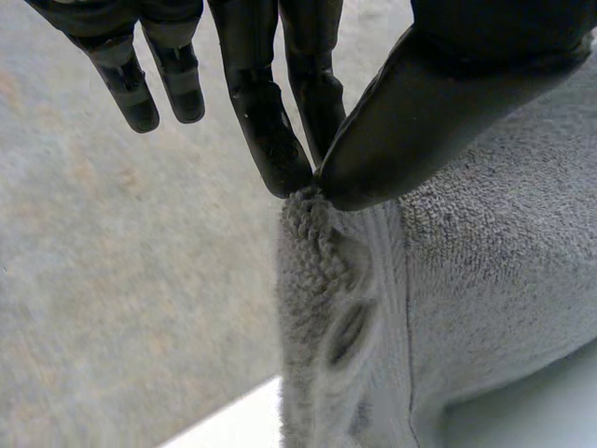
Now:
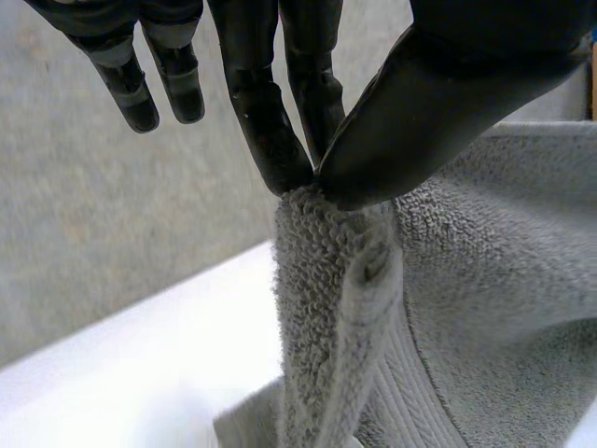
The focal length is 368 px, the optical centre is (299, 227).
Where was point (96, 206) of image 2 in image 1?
[177, 317]
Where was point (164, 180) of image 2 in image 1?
[238, 286]
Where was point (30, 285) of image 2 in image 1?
[118, 399]
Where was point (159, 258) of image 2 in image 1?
[235, 364]
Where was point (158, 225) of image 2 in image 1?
[233, 331]
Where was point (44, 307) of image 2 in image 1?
[130, 422]
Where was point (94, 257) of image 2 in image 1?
[175, 367]
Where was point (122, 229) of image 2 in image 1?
[200, 337]
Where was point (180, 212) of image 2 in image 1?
[253, 316]
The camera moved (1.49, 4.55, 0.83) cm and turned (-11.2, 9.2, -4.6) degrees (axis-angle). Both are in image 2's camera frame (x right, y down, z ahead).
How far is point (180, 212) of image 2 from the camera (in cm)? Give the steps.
Same point in image 1: (253, 316)
Lens distortion: small
With the camera's turn undone = (253, 316) rotated by (11.2, -9.2, 4.6) degrees = (189, 238)
Parallax in y = 238 - 212 = 26 px
Pixels from centre = 238 - 227 = 11 px
Depth = (focal length * move down - pixels from centre * move ahead) / parallax = (368 * 4.55 - 11 * 0.83) / 26 = (1674.4 - 9.13) / 26 = 1665.27 / 26 = 64.0 cm
